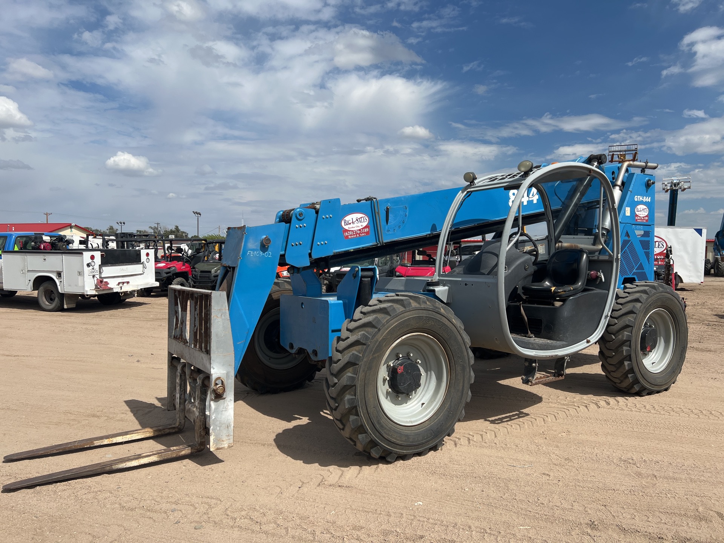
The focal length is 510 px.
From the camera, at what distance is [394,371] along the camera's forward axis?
13.6 feet

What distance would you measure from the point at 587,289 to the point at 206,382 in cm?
421

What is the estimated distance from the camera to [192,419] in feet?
13.9

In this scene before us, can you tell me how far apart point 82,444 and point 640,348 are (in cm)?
570

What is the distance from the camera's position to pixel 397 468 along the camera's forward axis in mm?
3992

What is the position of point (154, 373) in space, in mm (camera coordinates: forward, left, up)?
(7227, 2931, -1437)

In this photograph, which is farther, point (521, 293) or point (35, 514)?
point (521, 293)

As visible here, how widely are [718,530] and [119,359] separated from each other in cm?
779

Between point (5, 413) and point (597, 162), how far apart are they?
6.96 m

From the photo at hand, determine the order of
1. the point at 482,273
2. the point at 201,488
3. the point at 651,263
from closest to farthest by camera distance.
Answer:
the point at 201,488 → the point at 482,273 → the point at 651,263

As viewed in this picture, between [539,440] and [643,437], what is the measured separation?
3.23 ft

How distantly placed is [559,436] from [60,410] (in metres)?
5.06

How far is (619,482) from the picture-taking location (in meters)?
3.76

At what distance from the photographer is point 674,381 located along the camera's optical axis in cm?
616

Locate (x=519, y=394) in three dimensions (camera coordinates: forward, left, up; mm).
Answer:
(6043, -1855, -1451)

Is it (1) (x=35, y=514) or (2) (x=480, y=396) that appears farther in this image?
(2) (x=480, y=396)

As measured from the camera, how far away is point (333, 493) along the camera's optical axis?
3.61 m

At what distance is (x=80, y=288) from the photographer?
534 inches

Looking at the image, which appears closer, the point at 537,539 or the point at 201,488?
the point at 537,539

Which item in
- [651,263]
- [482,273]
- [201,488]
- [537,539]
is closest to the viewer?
[537,539]

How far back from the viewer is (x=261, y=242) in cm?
457

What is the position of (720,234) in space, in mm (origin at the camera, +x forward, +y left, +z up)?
(33000, -23065, 2366)

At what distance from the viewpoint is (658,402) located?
569cm
